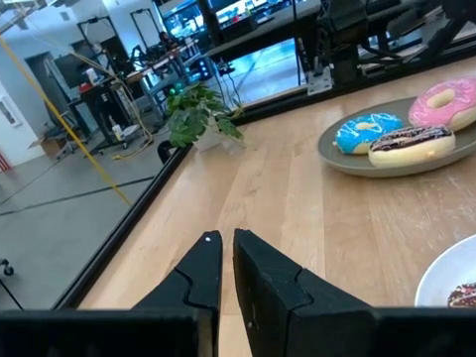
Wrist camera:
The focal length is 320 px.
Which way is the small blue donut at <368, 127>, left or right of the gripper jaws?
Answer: Right.
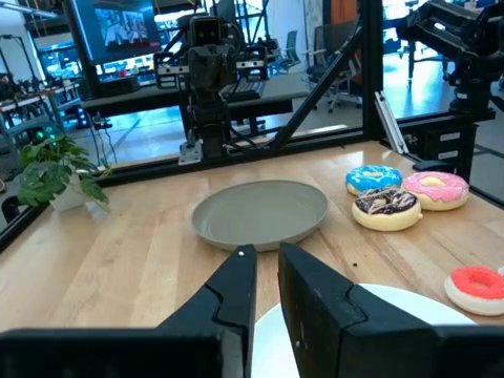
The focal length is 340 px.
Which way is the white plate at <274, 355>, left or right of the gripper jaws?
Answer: Right.
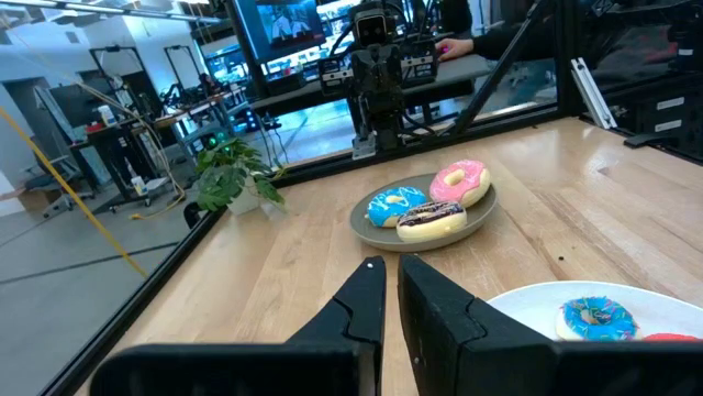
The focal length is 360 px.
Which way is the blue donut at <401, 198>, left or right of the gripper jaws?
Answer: Right.
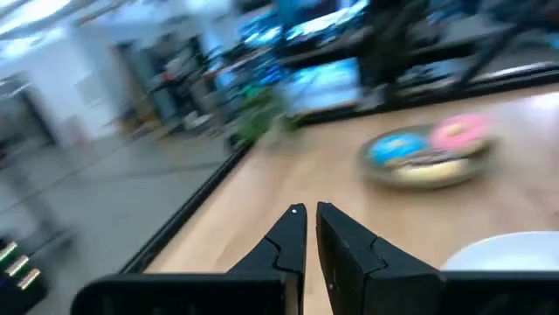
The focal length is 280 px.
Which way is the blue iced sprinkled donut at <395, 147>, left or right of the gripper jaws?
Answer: Right.
